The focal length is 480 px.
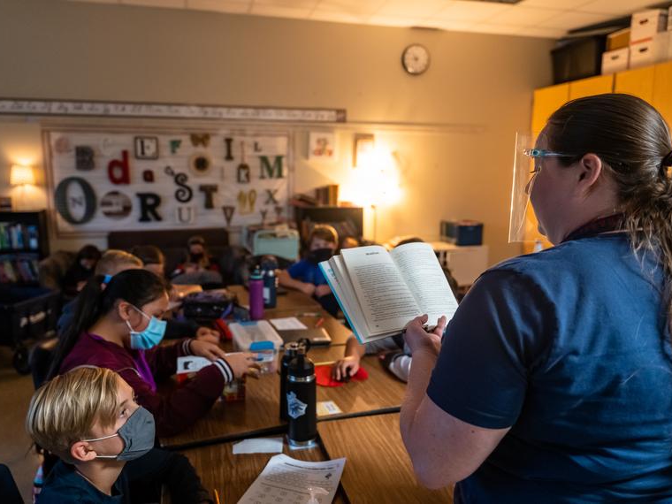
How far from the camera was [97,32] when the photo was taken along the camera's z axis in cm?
479

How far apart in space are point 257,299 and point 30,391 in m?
2.12

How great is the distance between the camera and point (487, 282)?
692mm

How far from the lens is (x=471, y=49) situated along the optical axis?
587 cm

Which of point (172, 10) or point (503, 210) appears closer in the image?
point (172, 10)

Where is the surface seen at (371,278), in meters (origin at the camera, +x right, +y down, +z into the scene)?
(0.08, 0.06, 1.15)

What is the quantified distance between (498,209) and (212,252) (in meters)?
3.68

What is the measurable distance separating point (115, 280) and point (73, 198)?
3925mm

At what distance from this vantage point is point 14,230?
4.58 meters

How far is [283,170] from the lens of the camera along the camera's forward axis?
5462 millimetres

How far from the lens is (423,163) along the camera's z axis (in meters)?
5.91

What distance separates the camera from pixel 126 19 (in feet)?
15.8

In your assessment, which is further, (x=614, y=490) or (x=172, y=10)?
(x=172, y=10)

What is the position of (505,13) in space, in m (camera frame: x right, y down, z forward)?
(1.78, -2.51, 5.13)

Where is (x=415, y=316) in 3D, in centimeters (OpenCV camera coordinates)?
(18, 15, 110)

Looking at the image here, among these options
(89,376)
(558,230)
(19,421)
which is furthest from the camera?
(19,421)

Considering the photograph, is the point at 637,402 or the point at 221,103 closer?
the point at 637,402

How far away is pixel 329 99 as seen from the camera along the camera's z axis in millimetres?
5496

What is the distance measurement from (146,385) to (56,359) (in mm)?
317

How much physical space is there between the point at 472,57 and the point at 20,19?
491cm

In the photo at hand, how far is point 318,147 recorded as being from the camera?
18.1ft

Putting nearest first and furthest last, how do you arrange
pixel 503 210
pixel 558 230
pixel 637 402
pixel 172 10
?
pixel 637 402 → pixel 558 230 → pixel 172 10 → pixel 503 210

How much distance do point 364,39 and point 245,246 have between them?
8.91 feet
